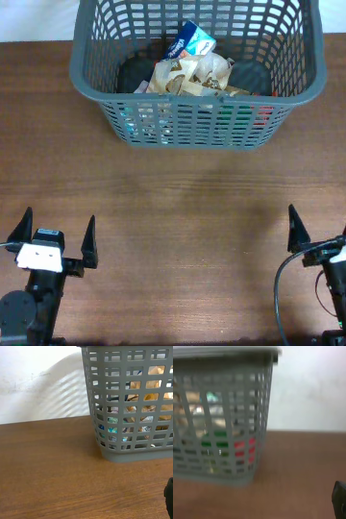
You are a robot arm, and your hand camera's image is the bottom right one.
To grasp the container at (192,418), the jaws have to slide left.
